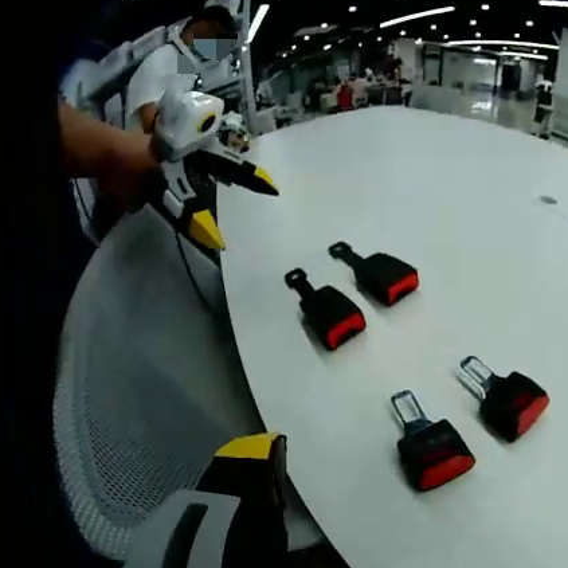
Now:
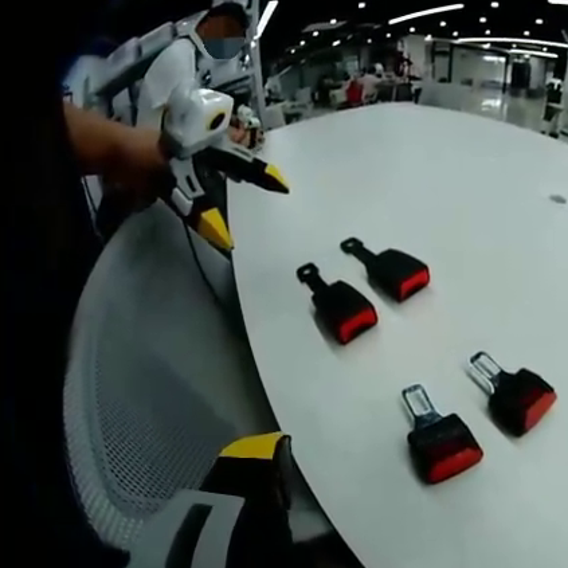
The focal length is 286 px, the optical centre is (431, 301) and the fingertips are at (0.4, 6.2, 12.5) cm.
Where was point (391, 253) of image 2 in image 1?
[379, 257]
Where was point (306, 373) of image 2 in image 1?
[296, 380]
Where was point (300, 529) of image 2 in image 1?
[293, 537]
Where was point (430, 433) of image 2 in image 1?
[421, 440]
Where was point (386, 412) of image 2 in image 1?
[375, 419]
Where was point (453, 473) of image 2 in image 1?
[445, 480]
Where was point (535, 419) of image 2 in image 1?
[527, 424]
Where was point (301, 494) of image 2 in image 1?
[292, 502]
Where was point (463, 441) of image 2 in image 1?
[455, 447]
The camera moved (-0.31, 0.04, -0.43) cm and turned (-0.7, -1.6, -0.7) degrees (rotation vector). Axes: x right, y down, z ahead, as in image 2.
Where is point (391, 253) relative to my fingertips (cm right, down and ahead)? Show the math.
Same point in image 1: (379, 257)
Lens distortion: small
With the camera's turn undone = (379, 257) rotated by (0.7, 1.6, 0.7) degrees = (388, 253)
Parallax in x = 388 - 391 = -3 px, too small to triangulate
Depth by eye ~ 35.9 cm
Right of the camera ~ -5.2 cm
Down from the camera ~ -6.2 cm
Offset = (right, down, depth) - fingertips = (-5.2, -6.2, 35.9) - (0.4, 6.2, 12.5) = (-5.6, -12.4, 23.4) cm
Between the fingers? no
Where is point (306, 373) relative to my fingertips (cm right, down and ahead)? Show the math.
Same point in image 1: (296, 380)
Lens distortion: too large to triangulate
Depth by eye ~ 26.6 cm
Right of the camera ~ -12.8 cm
Down from the camera ~ 7.4 cm
Offset = (right, down, depth) - fingertips = (-12.8, 7.4, 26.6) - (0.4, 6.2, 12.5) = (-13.2, 1.2, 14.1) cm
Between the fingers? no
